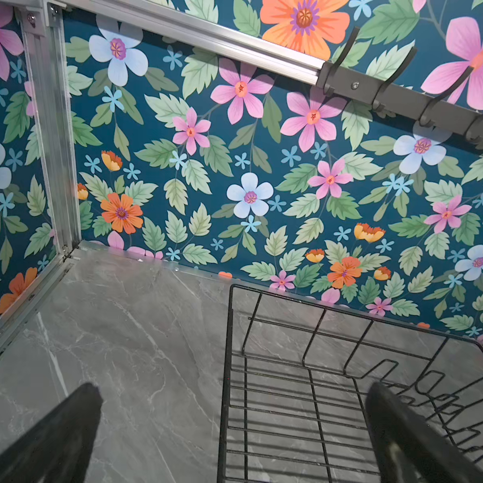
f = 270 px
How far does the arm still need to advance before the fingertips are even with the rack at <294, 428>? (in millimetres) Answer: about 178 millimetres
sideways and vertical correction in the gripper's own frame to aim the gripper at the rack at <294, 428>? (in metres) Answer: right 0.09 metres, down 0.31 metres
